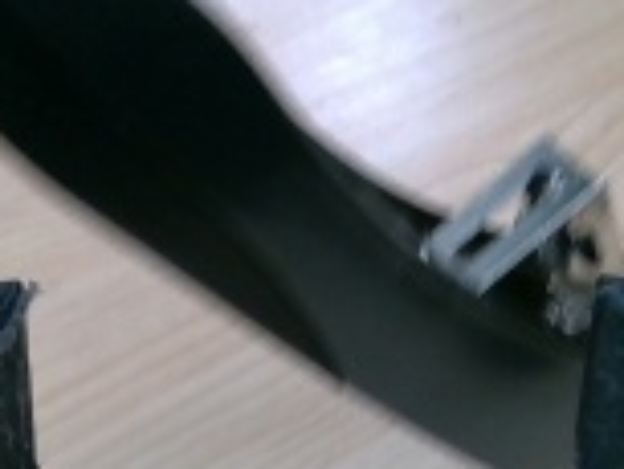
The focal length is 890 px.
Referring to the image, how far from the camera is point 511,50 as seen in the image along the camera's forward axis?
41.0cm

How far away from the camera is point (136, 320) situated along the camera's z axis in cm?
31.9

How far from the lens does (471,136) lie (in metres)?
0.371

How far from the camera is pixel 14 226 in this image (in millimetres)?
360

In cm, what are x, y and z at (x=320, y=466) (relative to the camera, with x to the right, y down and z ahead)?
(0.2, 7.1, 27.0)

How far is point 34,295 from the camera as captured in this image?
0.330 meters

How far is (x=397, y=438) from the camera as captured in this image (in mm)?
275

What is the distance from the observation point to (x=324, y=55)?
42.2 centimetres

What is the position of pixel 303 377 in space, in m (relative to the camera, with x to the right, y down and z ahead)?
(-0.004, 0.048, 0.294)

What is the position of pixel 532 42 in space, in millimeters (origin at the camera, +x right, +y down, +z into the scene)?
(96, -84, 411)

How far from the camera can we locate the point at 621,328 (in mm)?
96

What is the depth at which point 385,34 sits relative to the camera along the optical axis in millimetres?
429
